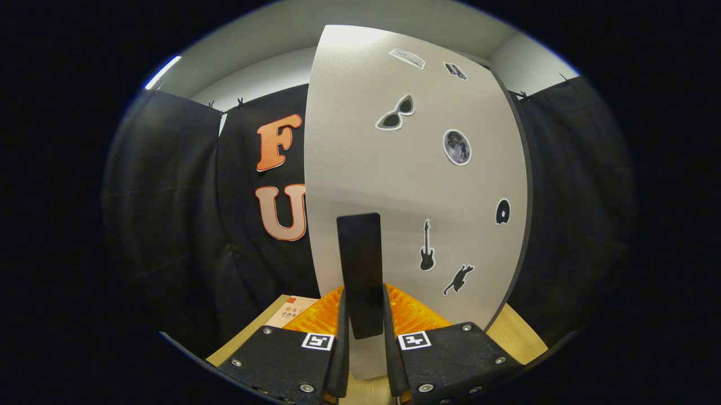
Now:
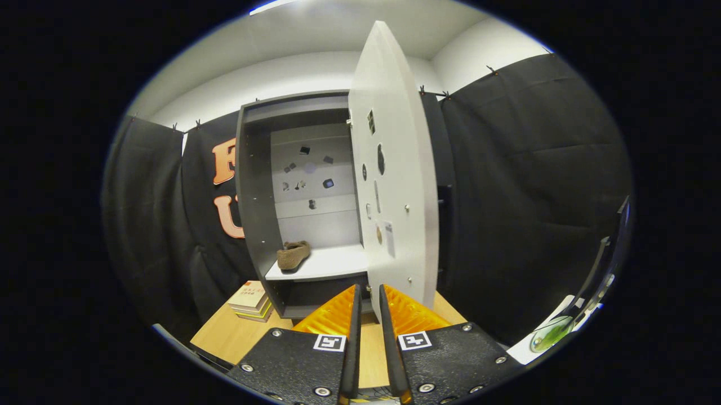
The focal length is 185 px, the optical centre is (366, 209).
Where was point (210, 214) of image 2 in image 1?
[249, 208]
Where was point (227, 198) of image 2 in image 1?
[274, 189]
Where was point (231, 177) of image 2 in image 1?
[280, 163]
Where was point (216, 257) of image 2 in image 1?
[253, 255]
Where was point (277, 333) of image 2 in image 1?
on the gripper
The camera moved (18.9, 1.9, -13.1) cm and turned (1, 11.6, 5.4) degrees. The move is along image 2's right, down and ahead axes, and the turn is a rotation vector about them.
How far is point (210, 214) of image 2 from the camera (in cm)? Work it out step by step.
In image 1: (249, 208)
Lens distortion: too large to triangulate
Depth: about 78.8 cm
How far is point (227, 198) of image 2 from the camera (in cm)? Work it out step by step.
In image 1: (274, 189)
Lens distortion: too large to triangulate
Depth: about 80.6 cm
